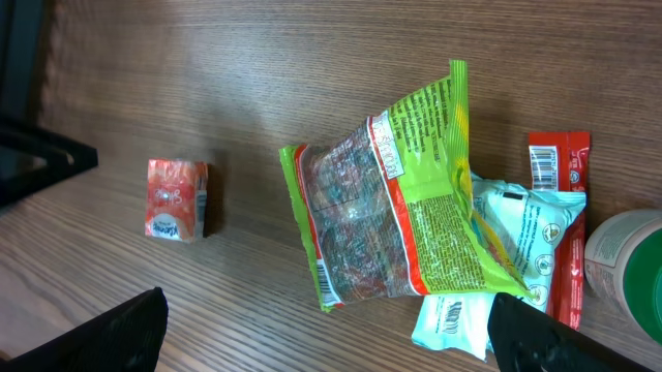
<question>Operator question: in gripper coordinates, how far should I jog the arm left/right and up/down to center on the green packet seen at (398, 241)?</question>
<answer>right by 4.6 centimetres, down by 5.4 centimetres</answer>
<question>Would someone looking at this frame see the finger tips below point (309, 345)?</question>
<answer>no</answer>
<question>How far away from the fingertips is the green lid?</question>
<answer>15.2 centimetres</answer>
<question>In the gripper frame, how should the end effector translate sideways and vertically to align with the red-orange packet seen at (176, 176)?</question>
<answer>left by 13.7 centimetres, down by 4.6 centimetres</answer>
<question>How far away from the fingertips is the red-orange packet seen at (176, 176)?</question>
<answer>24.9 centimetres</answer>
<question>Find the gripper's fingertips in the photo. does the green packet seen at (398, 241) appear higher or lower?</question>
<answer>higher</answer>
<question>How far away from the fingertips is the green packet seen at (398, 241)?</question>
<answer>13.3 centimetres</answer>
